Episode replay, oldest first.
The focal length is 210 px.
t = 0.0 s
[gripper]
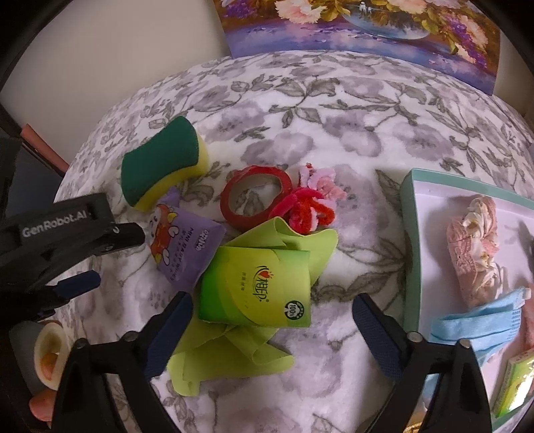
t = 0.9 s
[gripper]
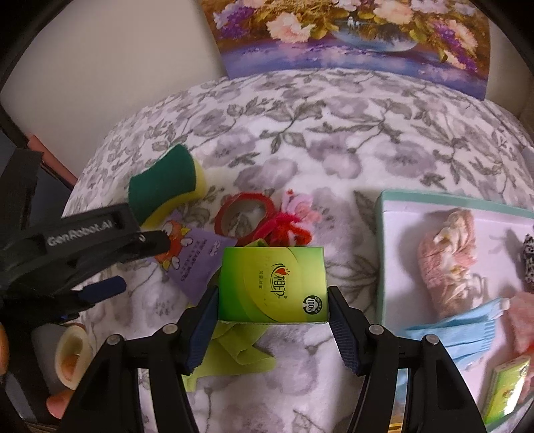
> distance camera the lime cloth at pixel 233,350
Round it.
The camera is 13 centimetres from the lime cloth at pixel 233,350.
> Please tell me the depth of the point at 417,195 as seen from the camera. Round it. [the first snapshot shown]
I'd say 14 centimetres.
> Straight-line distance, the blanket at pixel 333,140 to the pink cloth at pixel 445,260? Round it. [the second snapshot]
~17 centimetres
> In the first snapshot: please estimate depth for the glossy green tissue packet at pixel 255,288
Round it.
The camera is 11 centimetres from the glossy green tissue packet at pixel 255,288.
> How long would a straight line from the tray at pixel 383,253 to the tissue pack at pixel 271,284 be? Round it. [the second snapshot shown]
Roughly 8 centimetres in a straight line.
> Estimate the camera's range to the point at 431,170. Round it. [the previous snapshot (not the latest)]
Roughly 11 centimetres from the viewpoint.
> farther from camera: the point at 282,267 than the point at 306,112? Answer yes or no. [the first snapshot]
No
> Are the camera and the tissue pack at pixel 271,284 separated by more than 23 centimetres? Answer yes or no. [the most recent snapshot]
No
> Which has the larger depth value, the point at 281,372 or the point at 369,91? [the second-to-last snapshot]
Probably the point at 369,91.
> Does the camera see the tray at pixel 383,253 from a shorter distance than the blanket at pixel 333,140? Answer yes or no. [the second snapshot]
Yes
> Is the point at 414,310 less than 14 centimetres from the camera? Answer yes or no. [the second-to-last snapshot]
Yes
